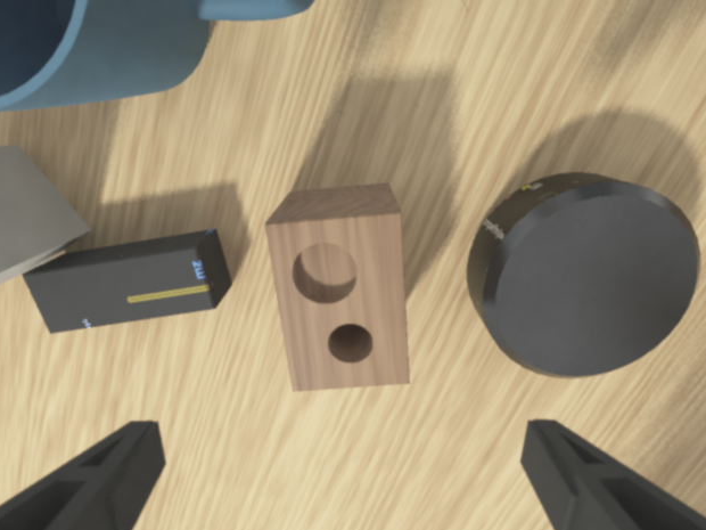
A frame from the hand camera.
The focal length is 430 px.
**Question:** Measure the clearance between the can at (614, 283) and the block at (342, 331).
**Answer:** approximately 3.3 centimetres

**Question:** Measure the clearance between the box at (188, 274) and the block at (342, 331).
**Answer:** approximately 3.3 centimetres

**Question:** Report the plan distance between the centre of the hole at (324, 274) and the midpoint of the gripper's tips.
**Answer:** approximately 2.2 centimetres

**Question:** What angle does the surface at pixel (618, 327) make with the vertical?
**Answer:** approximately 90°

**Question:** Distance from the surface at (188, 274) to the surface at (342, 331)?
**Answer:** approximately 6.7 centimetres

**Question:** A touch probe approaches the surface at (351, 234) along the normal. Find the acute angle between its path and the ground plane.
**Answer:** approximately 90°

